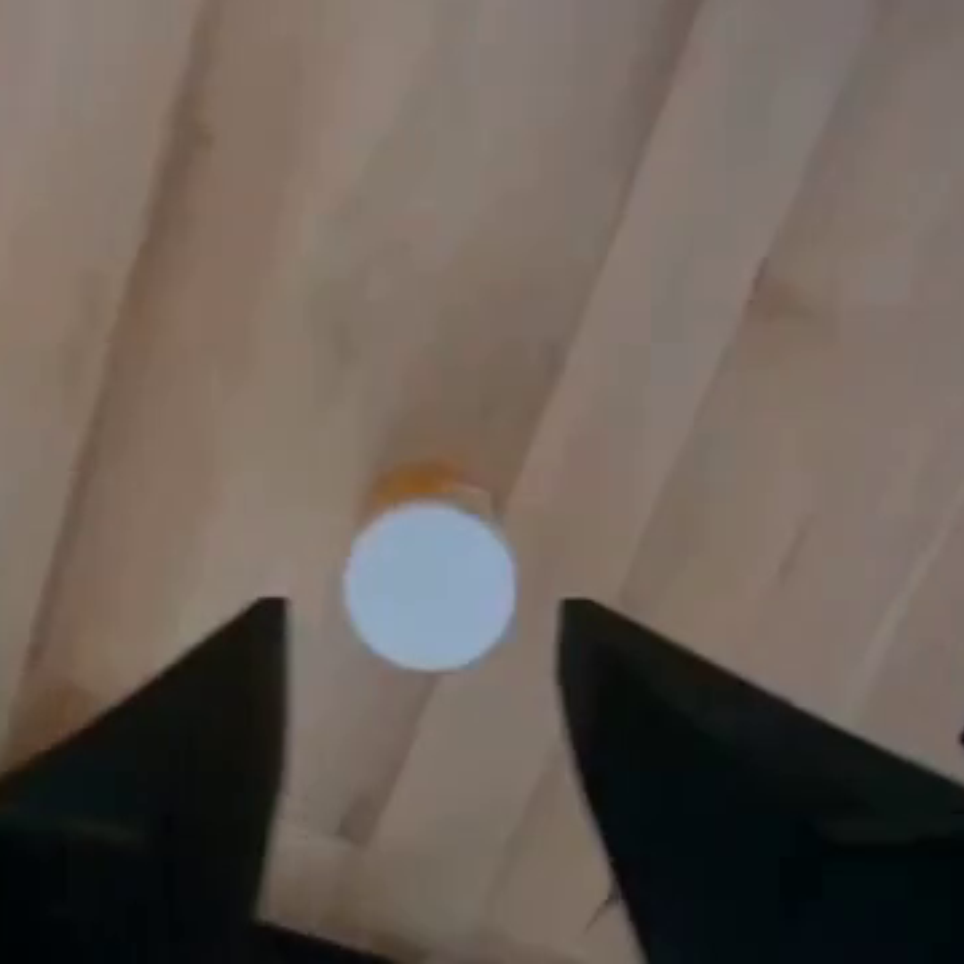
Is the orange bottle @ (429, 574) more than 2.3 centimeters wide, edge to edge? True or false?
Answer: true
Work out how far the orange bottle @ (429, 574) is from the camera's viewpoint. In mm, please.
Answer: 223
